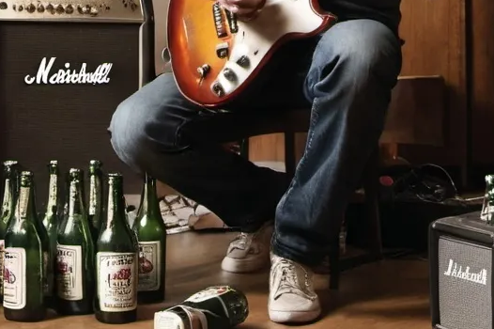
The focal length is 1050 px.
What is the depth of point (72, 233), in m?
1.994
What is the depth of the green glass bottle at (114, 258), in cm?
191.8
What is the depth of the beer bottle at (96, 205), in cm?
202.3
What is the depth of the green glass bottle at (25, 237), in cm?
194.2
